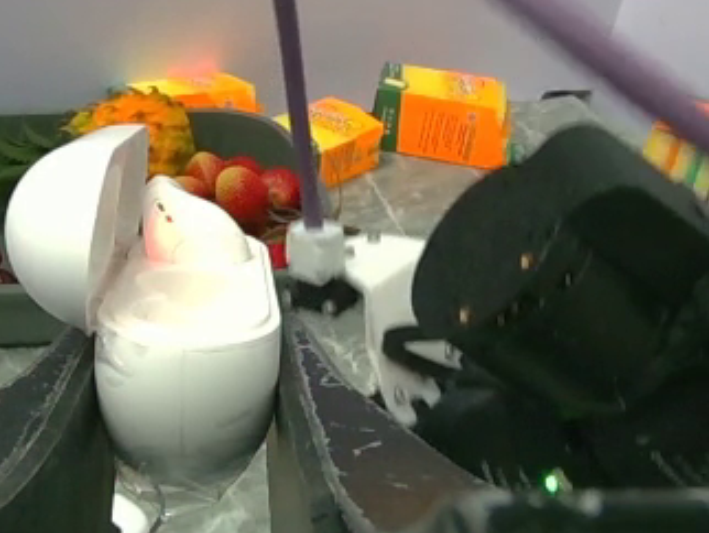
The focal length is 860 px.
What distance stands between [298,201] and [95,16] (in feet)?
0.830

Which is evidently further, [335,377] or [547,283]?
[547,283]

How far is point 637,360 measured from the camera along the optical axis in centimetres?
23.9

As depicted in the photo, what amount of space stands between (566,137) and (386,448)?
0.164 metres

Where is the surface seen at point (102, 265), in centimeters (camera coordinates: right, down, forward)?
(-3.3, 0.0, 11.0)

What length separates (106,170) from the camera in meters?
0.109

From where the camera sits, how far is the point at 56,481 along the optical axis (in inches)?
3.25

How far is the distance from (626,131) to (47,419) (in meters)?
1.022

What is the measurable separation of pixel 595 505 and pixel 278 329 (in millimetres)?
85

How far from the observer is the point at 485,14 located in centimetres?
95.5

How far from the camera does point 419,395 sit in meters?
0.327

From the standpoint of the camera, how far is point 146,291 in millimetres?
118

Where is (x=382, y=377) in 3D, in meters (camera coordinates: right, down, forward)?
(0.009, 0.041, 0.328)

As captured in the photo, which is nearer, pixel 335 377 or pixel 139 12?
pixel 335 377

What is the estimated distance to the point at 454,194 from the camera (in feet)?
2.710

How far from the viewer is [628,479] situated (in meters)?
0.268

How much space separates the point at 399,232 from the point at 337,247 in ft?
1.406

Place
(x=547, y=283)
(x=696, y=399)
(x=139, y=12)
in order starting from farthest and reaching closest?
(x=139, y=12) > (x=696, y=399) > (x=547, y=283)

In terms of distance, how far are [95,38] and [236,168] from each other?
22.7cm

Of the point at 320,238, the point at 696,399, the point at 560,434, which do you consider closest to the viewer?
the point at 696,399

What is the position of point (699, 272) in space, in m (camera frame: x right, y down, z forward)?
(0.087, 0.001, 0.234)

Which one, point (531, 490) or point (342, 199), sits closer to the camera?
point (531, 490)

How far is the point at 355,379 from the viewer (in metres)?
0.598
